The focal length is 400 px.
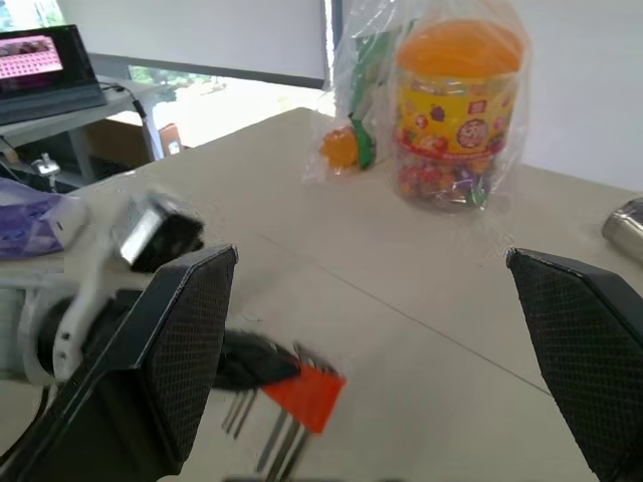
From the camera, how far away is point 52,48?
3.669ft

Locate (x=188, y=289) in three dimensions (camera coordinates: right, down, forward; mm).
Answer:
(-24, 9, 74)

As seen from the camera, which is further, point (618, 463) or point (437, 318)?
point (437, 318)

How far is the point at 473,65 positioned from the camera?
40.7cm

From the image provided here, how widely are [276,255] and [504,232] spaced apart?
285 millimetres

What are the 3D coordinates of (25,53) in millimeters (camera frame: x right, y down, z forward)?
(-811, -526, 1099)

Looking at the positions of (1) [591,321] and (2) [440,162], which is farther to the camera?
(2) [440,162]

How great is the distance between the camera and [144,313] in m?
0.067

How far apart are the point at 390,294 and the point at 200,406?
35.6 centimetres

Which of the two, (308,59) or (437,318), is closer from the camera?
(437,318)

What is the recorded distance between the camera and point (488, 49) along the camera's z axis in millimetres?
406

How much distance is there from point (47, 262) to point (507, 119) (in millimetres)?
560

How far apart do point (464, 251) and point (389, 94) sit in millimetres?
211

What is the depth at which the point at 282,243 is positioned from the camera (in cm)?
50.9

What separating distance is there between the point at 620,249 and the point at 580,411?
0.428 meters

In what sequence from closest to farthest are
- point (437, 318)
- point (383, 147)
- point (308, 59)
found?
point (437, 318) → point (383, 147) → point (308, 59)

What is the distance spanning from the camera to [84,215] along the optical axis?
1.729 feet

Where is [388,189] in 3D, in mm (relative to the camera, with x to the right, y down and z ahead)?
(108, -78, 595)

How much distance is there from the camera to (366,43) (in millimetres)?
529

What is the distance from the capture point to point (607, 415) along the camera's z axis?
2.62 inches

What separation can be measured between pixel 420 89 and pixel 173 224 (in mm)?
321

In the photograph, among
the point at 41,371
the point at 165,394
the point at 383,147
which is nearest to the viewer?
the point at 165,394

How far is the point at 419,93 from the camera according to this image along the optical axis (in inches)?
17.06
